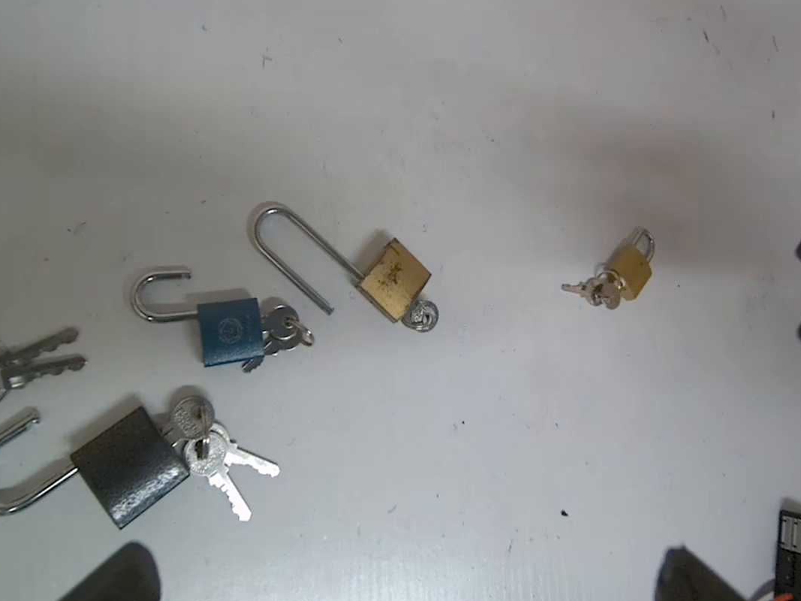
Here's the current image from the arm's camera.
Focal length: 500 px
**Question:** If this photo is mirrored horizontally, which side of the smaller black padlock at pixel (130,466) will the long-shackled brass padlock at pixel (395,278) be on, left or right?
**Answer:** left

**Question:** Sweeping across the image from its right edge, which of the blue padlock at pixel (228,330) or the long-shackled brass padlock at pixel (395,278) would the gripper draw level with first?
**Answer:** the long-shackled brass padlock

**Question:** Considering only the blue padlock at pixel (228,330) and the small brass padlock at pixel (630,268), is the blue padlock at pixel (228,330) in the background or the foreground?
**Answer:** the foreground

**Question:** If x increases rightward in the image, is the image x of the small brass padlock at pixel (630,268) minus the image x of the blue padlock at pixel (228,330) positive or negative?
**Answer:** positive

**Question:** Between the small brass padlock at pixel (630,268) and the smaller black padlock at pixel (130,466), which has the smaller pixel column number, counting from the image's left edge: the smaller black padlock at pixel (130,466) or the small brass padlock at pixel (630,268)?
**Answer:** the smaller black padlock

